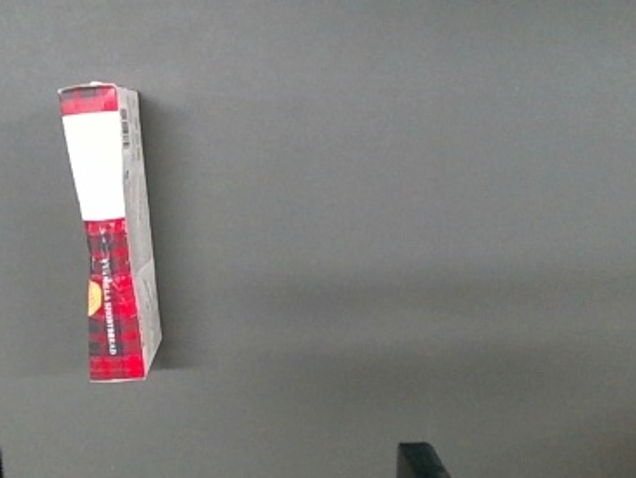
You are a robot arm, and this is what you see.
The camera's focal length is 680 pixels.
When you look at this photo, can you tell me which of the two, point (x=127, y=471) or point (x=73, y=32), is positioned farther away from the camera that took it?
point (x=127, y=471)

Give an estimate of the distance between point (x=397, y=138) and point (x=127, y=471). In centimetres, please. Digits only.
36.7

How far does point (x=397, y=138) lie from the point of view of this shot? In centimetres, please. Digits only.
54.4

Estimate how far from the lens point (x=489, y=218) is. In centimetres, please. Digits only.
56.5

